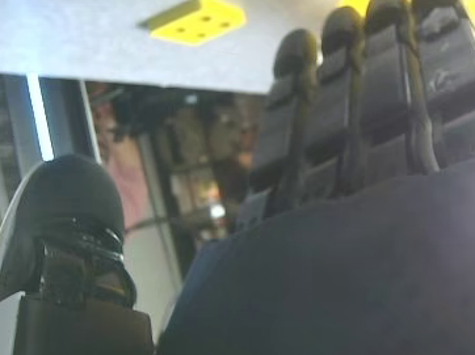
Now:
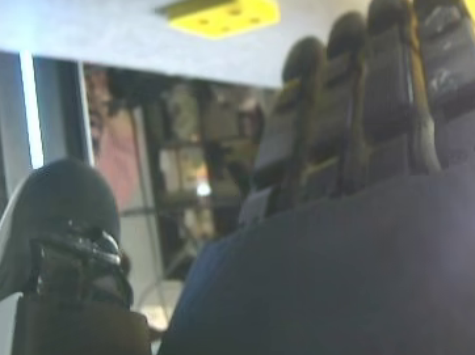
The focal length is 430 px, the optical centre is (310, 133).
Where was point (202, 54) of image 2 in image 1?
[187, 62]
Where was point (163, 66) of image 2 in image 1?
[156, 78]
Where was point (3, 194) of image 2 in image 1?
hidden
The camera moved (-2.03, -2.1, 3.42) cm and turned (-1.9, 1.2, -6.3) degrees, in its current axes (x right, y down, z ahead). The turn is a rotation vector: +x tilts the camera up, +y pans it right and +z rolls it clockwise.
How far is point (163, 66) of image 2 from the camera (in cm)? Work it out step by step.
Match in image 1: (156, 78)
Lens distortion: small
With the camera's turn undone = (156, 78) rotated by (1.9, -1.2, 6.3) degrees = (153, 46)
Parallax in y = 46 - 66 = -20 px
Pixels from centre = 46 - 133 = -87 px
Depth = (focal length * move down - pixels from centre * move ahead) / parallax = (430 * (-2.1) - (-87) * 3.42) / (-20) = (-903 - (-297.54)) / (-20) = -605.46 / (-20) = 30.3 cm
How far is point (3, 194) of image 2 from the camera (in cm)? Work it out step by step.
Match in image 1: hidden, so can't triangulate
Estimated depth: about 33.9 cm
